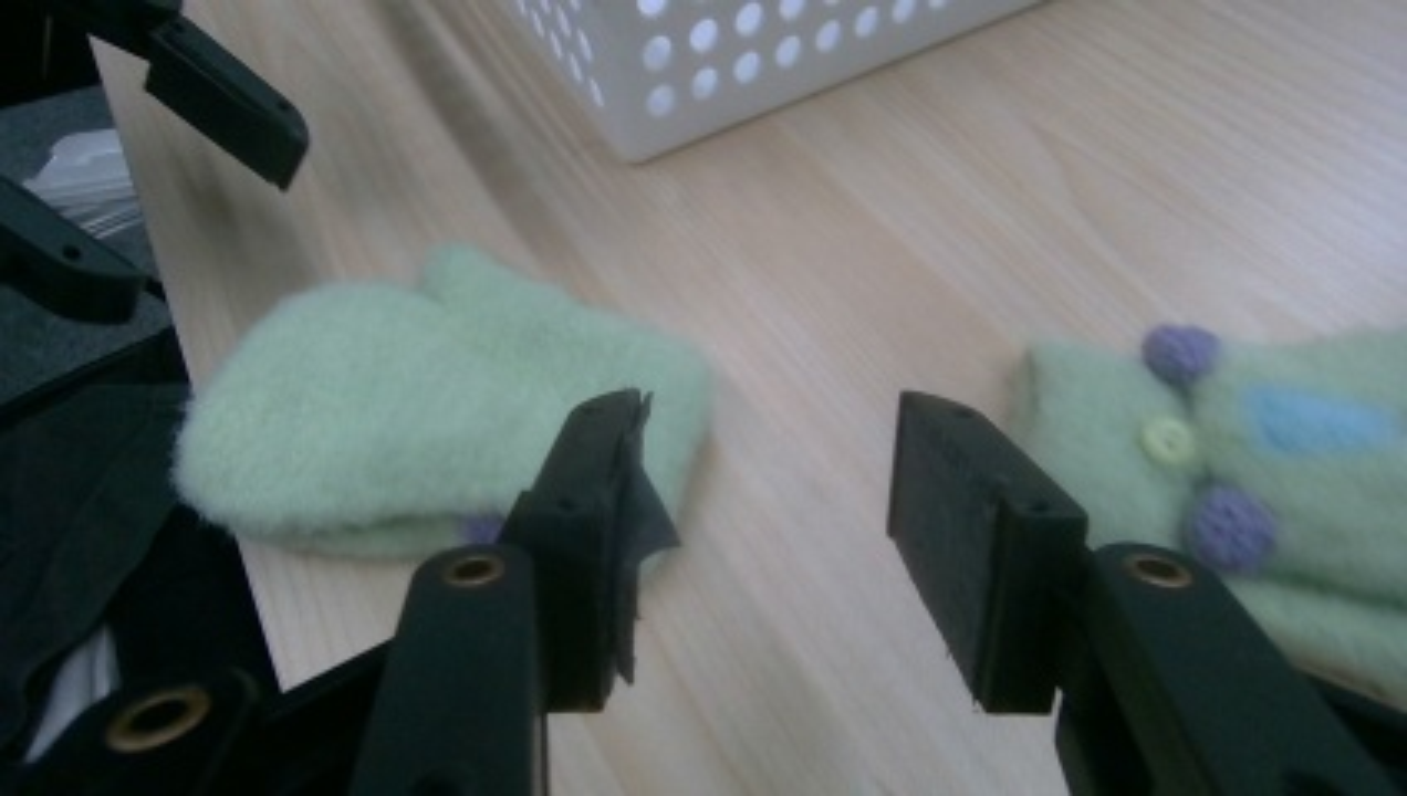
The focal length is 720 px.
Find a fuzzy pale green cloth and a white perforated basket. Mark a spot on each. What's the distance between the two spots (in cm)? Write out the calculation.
Fuzzy pale green cloth: at (379, 412), depth ≈ 15.5 cm
White perforated basket: at (675, 67), depth ≈ 20.6 cm
Gap across the image ≈ 11.6 cm
Depth gap = 20.6 - 15.5 = 5.1 cm
Total distance = √(gap across the image² + depth gap²) = √(11.6² + 5.1²) = 12.7 cm
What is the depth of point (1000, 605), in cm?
7.3
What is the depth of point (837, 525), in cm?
16.6
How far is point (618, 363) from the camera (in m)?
0.166
